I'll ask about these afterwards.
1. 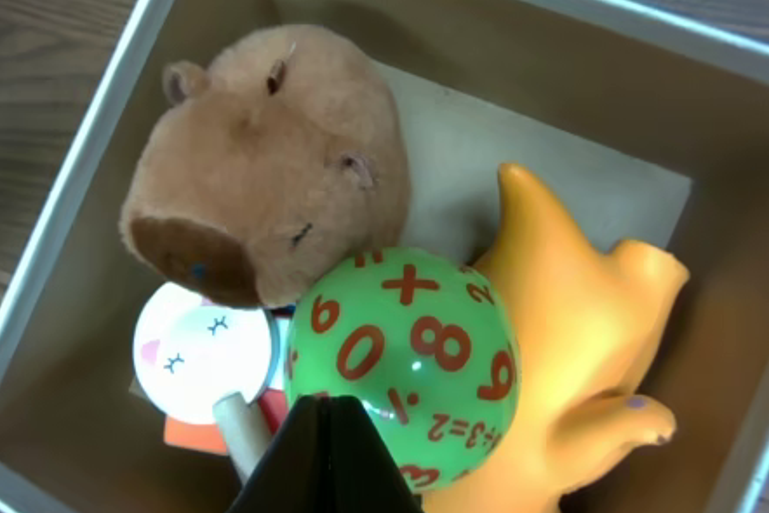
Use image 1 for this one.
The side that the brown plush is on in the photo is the left.
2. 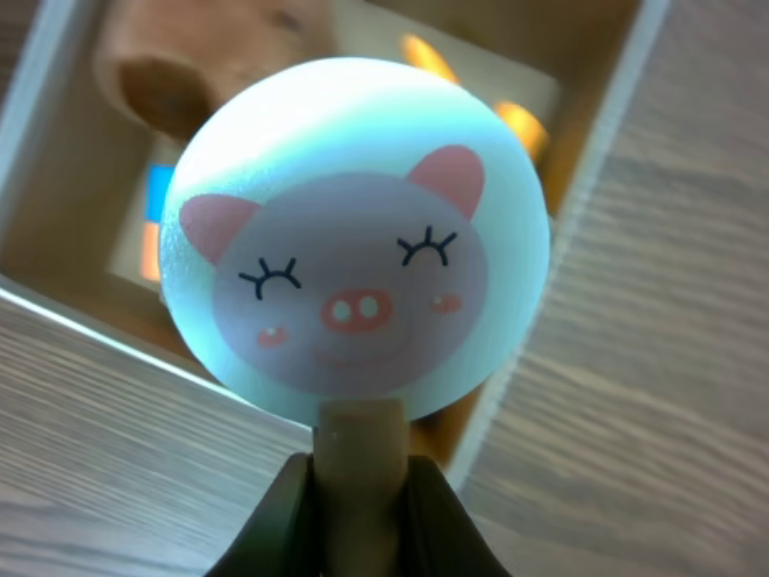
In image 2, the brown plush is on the left.
